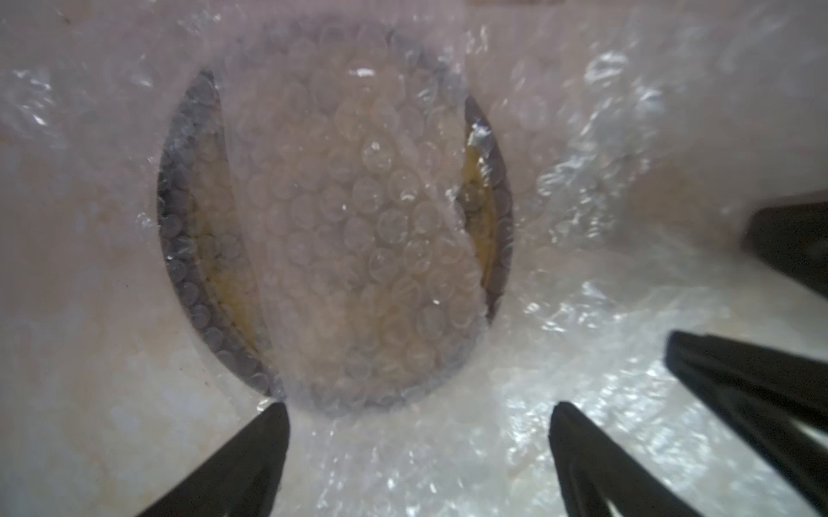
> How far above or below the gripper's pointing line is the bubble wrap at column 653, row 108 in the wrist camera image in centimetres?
Roughly 8.5 cm up.
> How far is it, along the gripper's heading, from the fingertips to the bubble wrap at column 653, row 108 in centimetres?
About 5.4 cm along the axis.
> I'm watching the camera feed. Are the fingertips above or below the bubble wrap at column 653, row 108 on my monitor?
In the picture, the fingertips are below the bubble wrap at column 653, row 108.
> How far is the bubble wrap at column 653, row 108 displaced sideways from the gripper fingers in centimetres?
8.6 cm right or so.
